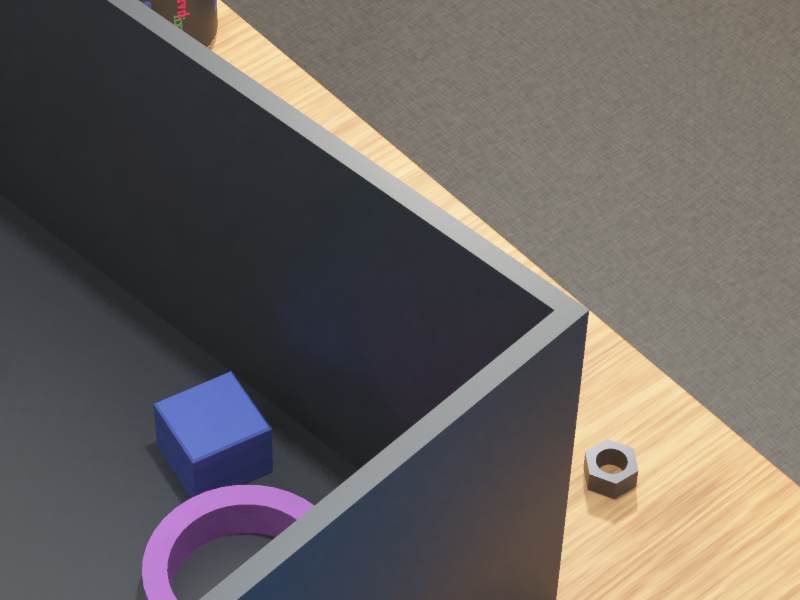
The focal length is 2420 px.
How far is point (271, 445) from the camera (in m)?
1.24
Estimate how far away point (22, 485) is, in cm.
125.1
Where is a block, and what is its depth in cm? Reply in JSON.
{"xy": [213, 435], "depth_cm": 122.8}
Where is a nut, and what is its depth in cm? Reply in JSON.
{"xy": [615, 458], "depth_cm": 126.6}
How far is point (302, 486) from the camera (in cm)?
125.4
